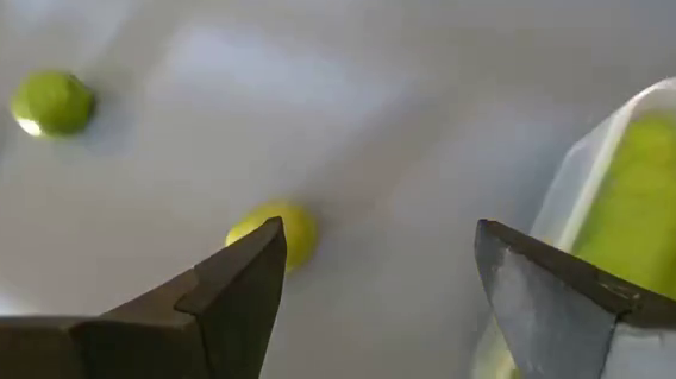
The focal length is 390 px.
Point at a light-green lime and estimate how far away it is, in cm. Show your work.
Pixel: (51, 101)
Edges: (52, 70), (52, 134)
Size in the image = 134 - 70 = 64 px
Actual size ≈ 4.8 cm
Distance = focal length · actual size / size in the image = 390 · 4.8 / 64 = 29.2 cm
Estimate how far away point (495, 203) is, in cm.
24.5
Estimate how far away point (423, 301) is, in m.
0.246
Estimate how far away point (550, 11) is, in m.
0.253
